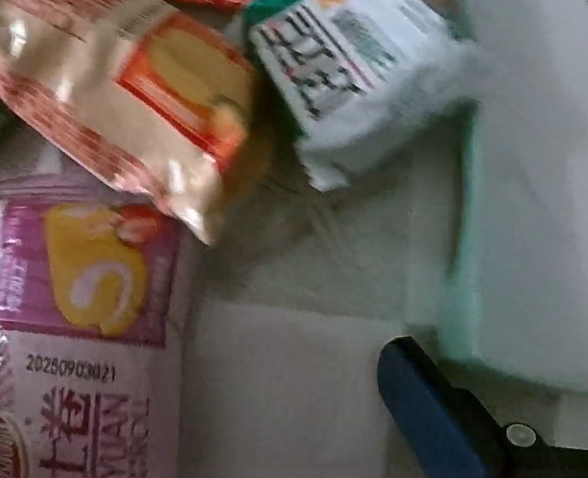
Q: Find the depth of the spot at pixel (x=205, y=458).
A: The depth is 11.2 centimeters.
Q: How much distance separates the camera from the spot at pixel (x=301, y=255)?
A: Close to 13.2 centimeters.
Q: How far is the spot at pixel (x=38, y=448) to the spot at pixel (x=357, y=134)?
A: 10.2 centimeters
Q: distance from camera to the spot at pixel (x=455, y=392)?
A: Maybe 9.0 centimeters.
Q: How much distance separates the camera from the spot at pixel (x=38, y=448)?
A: The camera is 7.8 centimeters from the spot at pixel (x=38, y=448).
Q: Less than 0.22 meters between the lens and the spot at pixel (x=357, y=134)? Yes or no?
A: yes
